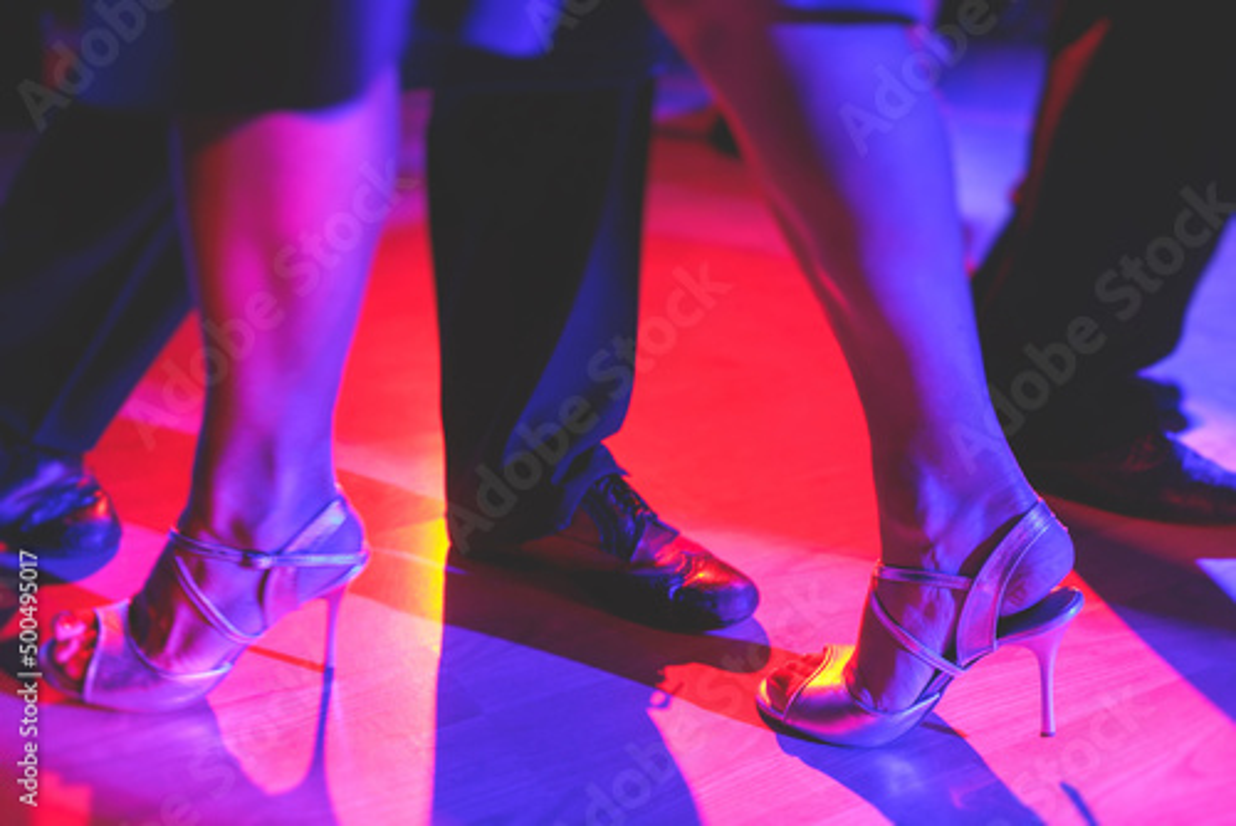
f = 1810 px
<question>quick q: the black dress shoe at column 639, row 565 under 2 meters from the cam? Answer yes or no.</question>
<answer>yes</answer>
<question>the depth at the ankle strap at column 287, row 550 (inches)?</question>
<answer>45.9 inches, roughly.</answer>
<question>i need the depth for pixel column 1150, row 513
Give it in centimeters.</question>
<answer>I'd estimate 154.2 centimeters.</answer>
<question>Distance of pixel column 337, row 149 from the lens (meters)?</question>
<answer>I'd say 1.042 meters.</answer>
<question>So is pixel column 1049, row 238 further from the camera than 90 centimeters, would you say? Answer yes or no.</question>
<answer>yes</answer>
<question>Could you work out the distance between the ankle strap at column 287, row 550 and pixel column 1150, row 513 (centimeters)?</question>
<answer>About 76.7 centimeters apart.</answer>
